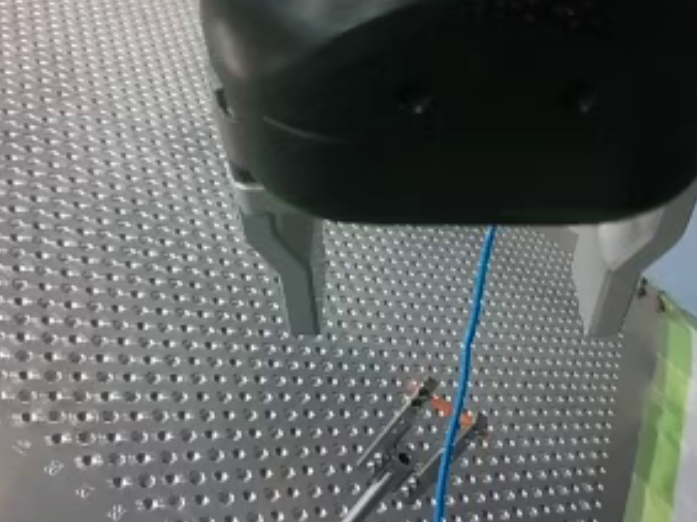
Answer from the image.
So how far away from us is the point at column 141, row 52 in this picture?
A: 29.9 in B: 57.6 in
A
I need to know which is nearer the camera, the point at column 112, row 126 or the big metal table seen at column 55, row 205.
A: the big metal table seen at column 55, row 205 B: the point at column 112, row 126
A
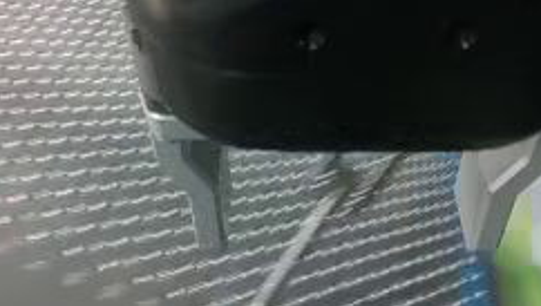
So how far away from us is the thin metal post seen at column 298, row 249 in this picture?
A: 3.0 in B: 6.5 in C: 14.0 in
C
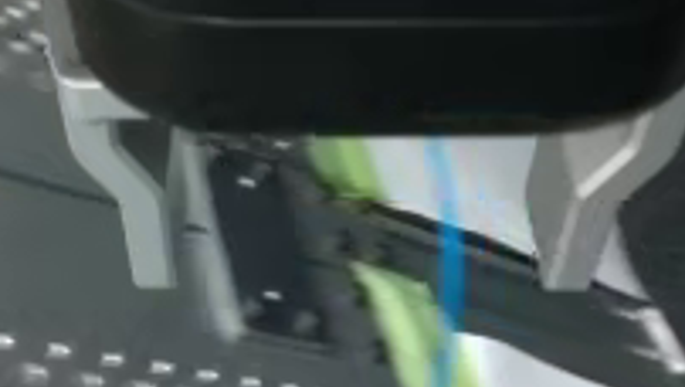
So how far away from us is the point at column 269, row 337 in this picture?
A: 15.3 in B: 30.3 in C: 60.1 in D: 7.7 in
A
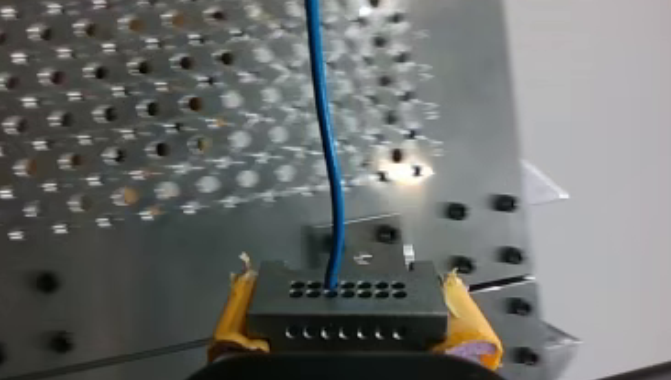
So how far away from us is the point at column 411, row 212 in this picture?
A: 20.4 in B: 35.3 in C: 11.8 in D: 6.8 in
C
